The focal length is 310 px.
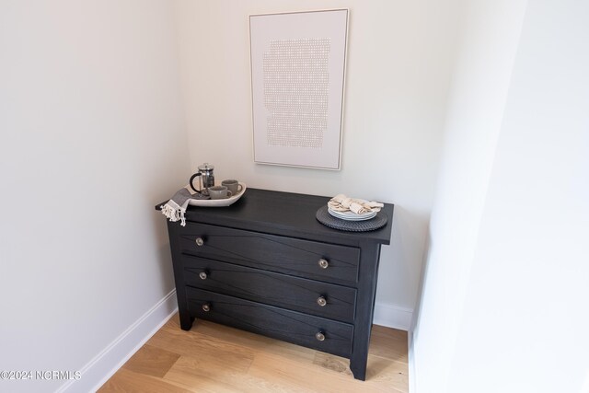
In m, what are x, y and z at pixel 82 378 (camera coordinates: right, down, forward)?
(-0.94, 0.80, 1.38)

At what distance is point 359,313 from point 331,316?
134 mm

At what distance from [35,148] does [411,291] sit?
1858 millimetres

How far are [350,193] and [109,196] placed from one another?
1.19 meters

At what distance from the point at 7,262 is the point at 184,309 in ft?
2.91

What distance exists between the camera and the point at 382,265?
177 cm

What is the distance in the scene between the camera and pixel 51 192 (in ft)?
3.87

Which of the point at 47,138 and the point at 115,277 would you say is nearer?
the point at 47,138

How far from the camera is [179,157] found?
1874 millimetres

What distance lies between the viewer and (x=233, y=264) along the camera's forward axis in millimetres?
1553

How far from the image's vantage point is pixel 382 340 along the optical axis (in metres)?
1.75

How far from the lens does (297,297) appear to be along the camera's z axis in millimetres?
1477

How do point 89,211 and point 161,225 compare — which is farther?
point 161,225

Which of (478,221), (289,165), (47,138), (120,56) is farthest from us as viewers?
(289,165)

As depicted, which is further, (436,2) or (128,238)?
(128,238)

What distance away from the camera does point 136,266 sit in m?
1.64

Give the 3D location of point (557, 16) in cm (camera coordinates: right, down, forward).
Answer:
(47, -32, 56)

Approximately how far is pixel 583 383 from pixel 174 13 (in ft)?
7.10

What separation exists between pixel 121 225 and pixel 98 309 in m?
0.39

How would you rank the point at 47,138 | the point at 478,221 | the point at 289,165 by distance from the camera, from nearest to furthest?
the point at 478,221, the point at 47,138, the point at 289,165

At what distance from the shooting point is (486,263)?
0.71m

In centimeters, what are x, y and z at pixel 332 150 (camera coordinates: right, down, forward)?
(20, -24, 164)

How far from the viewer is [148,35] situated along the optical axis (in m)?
1.57
